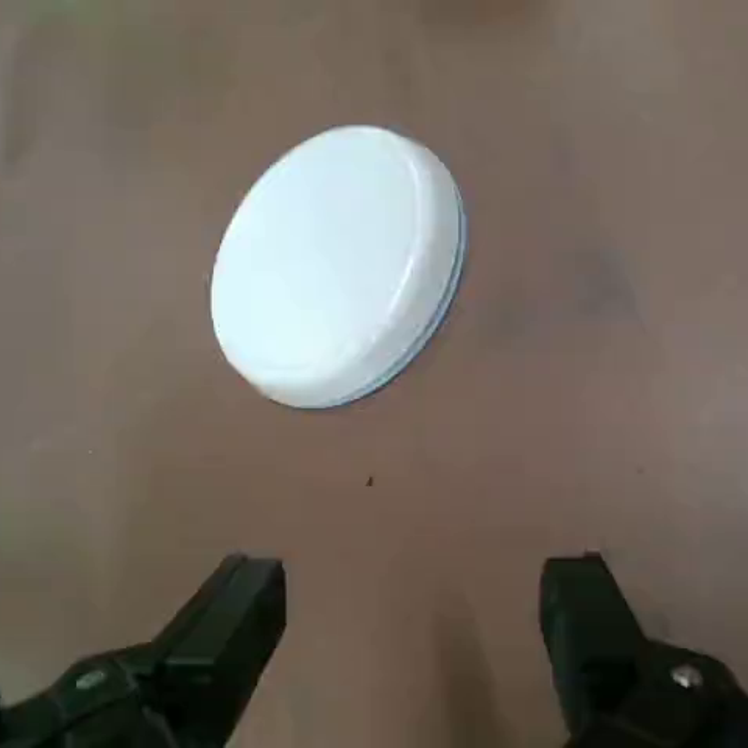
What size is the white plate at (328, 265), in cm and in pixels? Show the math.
True size ≈ 16.8 cm
Opposite edges: (272, 399), (403, 137)
Size in pixels = √((403 - 272)² + (399 - 137)²) = 293 px
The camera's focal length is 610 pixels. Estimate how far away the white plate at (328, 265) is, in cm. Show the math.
Depth = focal length · true size / size in pixels = 610 · 16.8 / 293 = 35.0 cm
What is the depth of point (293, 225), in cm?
36.2
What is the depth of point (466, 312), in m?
0.326
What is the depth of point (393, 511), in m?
0.313
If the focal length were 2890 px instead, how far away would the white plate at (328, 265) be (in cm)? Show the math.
Depth = focal length · true size / size in pixels = 2890 · 16.8 / 293 = 165.7 cm
